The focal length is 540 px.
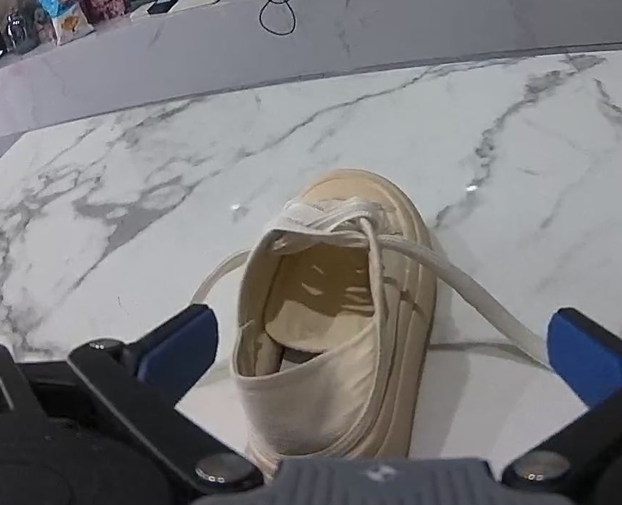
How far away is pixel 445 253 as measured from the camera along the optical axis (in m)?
0.40

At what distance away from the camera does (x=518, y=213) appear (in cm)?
40.8

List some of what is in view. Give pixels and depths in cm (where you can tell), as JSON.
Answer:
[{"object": "shoe", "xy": [337, 332]}, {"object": "low marble media console", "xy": [394, 16], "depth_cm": 152.3}]

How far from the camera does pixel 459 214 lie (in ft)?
1.39

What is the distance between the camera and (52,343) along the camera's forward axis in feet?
1.41

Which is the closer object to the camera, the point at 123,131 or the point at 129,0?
the point at 123,131

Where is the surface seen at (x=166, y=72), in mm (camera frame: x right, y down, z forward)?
(-520, -613, 1768)

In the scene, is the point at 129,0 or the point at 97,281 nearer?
the point at 97,281

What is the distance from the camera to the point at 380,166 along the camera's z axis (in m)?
0.50

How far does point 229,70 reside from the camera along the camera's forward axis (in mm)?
1721

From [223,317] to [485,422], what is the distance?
0.21 m

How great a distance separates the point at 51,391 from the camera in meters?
0.08

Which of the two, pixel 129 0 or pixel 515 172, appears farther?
pixel 129 0

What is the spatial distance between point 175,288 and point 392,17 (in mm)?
1359

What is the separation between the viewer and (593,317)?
315mm

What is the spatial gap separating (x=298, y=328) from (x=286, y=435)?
3.47 inches

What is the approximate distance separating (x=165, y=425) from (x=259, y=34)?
67.45 inches

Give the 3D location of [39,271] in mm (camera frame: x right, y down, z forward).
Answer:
(-286, 28, 517)
